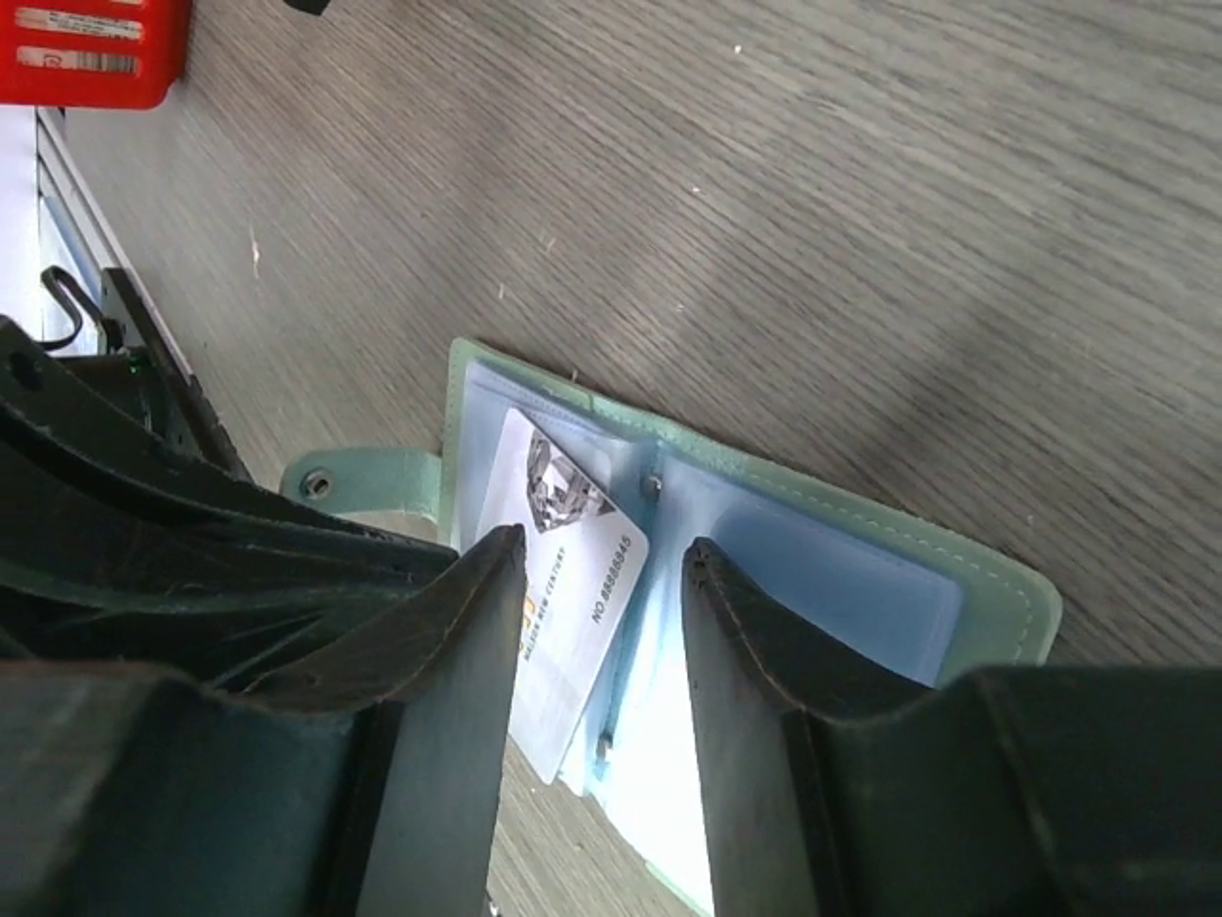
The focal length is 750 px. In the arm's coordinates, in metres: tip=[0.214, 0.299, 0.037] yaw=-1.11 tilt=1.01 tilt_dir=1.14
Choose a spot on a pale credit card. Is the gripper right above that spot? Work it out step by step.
Pale credit card: at (587, 553)
Spot straight below the gripper: (638, 538)
Error right in the picture ≈ -0.016 m
Error up in the picture ≈ -0.007 m
Picture right, in the arm's axes = (cos(yaw), sin(yaw)) = (cos(-1.11), sin(-1.11)) = (0.445, -0.896)
Picture up, in the arm's axes = (-sin(yaw), cos(yaw)) = (0.896, 0.445)
Move = error right × picture right + error up × picture up = -0.016 × (0.445, -0.896) + (-0.007) × (0.896, 0.445) = (-0.013, 0.011) m
Goal = tip + move = (0.214, 0.299) + (-0.013, 0.011) = (0.201, 0.310) m
Length of the move = √((-0.013)² + 0.011²) = 0.017 m
Lined up (within 0.02 m)? 0.017 < 0.02, so yes
